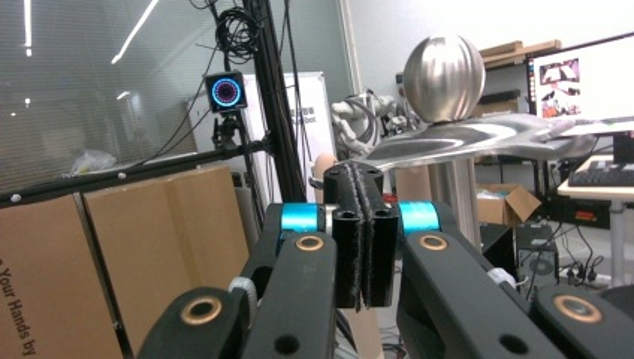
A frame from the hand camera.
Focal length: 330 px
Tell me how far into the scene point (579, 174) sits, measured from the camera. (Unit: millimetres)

Depth: 1266 millimetres.

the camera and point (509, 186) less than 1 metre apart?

Nope

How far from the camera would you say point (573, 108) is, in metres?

The camera is 1.282 metres from point (573, 108).

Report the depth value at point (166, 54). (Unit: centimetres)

Depth: 250.6 centimetres.

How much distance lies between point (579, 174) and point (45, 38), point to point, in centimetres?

I'd say 300.5 centimetres.

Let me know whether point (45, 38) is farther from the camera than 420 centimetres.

Nope

